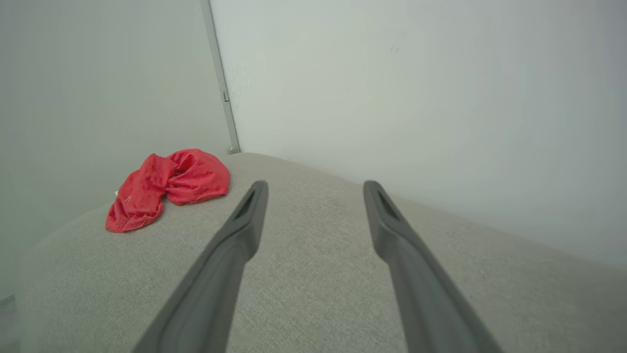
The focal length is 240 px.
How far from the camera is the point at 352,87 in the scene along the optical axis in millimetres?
610

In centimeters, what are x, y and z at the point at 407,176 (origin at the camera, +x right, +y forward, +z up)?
(23.8, 60.3, -0.8)

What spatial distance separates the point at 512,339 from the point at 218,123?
0.990m

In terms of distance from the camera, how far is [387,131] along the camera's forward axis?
0.594m

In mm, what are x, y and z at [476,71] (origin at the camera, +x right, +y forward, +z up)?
(308, 442, 191)

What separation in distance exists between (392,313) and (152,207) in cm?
40.5

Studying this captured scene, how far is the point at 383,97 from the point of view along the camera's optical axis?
0.569 m

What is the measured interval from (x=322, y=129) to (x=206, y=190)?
1.297 feet

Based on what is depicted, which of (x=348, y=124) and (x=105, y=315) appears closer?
(x=105, y=315)

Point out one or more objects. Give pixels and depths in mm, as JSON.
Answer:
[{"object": "garment", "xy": [167, 186], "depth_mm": 459}]

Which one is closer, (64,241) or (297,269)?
(297,269)

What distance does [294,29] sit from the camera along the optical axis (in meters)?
0.654

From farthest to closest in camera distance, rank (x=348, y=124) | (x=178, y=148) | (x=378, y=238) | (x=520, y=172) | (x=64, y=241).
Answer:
(x=178, y=148) → (x=348, y=124) → (x=520, y=172) → (x=64, y=241) → (x=378, y=238)

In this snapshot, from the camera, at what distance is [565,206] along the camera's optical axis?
426 mm

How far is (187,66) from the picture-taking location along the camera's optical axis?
2.642 feet

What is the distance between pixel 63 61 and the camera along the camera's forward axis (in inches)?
22.52

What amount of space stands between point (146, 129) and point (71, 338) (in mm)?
667

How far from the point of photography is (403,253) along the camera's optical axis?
0.238ft
